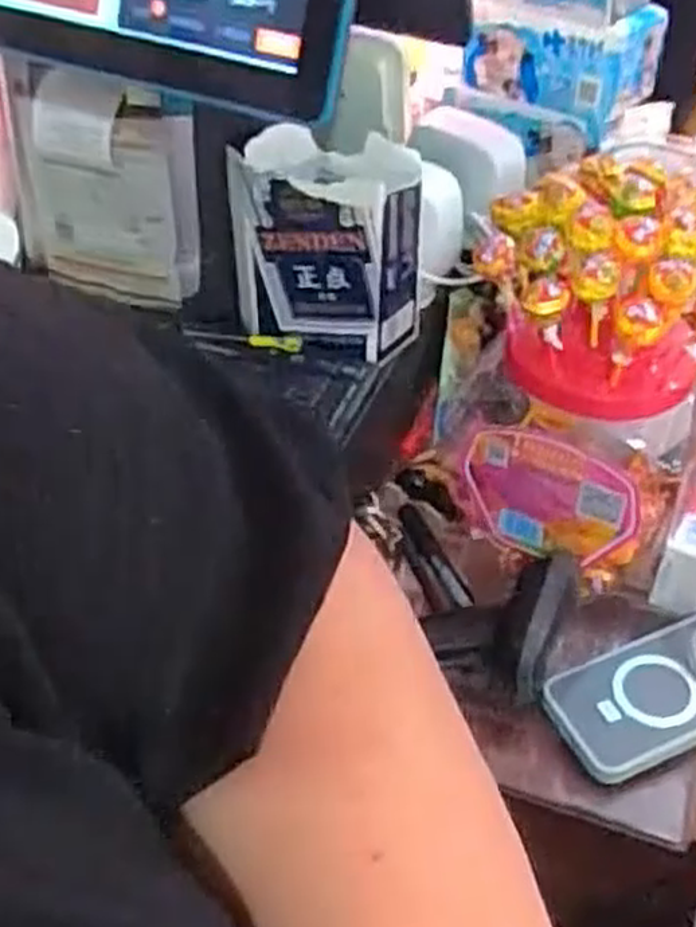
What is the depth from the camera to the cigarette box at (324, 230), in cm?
66.8
